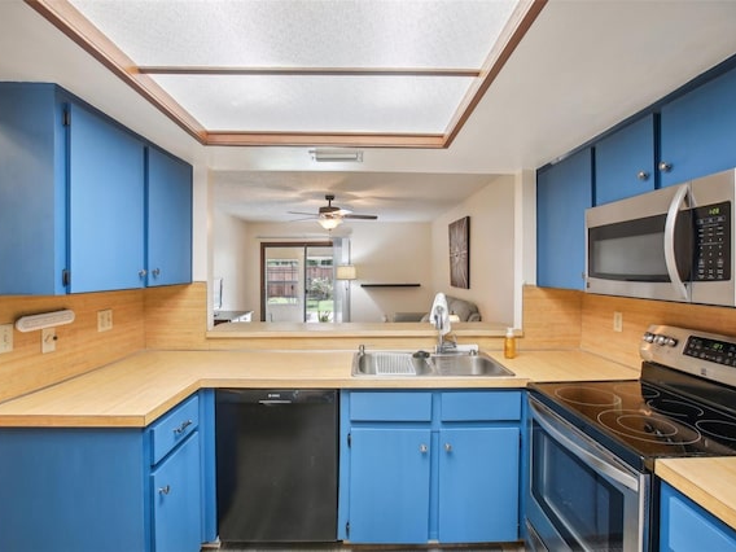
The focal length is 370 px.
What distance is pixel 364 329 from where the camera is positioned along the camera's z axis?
2.39m

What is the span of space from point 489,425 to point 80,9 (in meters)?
2.14

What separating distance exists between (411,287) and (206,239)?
4.82 meters

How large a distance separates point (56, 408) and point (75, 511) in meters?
0.37

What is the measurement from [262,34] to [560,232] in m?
1.72

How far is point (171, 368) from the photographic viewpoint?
1.90 metres

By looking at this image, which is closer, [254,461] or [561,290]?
[254,461]

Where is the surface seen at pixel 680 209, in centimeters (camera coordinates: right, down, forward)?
(98, -21, 113)

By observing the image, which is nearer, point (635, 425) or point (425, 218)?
point (635, 425)

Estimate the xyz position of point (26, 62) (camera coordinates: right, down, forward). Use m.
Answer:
(-1.06, -0.66, 1.16)

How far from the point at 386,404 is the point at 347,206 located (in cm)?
380

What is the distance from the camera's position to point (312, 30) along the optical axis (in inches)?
44.5

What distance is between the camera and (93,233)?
147cm

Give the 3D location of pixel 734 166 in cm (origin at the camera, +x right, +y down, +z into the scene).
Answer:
(106, -32, 105)

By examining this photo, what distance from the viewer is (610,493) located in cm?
115

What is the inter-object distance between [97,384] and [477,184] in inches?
137

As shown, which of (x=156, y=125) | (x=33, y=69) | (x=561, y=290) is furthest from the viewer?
(x=561, y=290)

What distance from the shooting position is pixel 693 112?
1.20m

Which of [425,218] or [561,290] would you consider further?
[425,218]

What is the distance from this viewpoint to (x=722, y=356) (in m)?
1.31

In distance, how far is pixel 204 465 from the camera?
1769 millimetres

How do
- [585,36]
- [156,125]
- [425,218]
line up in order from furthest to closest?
[425,218] > [156,125] > [585,36]

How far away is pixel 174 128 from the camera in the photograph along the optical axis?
172cm
